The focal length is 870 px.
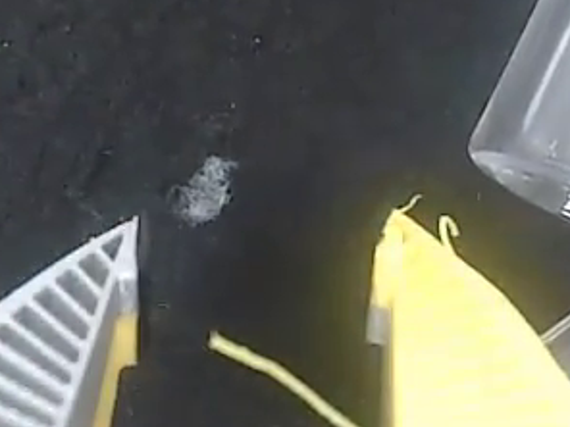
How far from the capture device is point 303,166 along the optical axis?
164mm

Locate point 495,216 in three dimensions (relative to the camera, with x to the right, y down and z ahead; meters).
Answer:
(0.040, 0.000, 0.171)

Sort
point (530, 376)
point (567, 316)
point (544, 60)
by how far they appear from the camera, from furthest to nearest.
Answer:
point (567, 316)
point (544, 60)
point (530, 376)

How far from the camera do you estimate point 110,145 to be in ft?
0.515

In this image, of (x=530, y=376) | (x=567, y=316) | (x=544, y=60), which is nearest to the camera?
(x=530, y=376)

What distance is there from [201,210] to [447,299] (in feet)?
0.193

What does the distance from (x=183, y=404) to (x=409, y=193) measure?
0.188ft

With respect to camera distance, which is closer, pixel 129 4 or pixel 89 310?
pixel 89 310

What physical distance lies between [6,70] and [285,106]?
5.1cm

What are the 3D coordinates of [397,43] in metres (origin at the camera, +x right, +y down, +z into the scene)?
(0.022, -0.032, 0.166)

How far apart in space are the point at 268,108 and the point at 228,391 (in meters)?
0.052

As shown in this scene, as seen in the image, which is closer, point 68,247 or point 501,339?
point 501,339

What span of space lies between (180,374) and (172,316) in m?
0.011

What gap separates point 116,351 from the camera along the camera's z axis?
0.114 meters

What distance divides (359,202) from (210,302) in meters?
0.033

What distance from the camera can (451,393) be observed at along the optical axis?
3.89 inches

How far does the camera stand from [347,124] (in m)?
0.165

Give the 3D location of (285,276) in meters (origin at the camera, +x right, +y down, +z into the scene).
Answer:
(0.000, 0.012, 0.164)

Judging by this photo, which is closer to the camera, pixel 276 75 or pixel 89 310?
pixel 89 310

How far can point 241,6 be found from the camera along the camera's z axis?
16.0 centimetres

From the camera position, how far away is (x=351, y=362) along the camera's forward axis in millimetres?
167

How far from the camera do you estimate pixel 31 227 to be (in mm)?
155

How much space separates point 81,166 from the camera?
156 millimetres
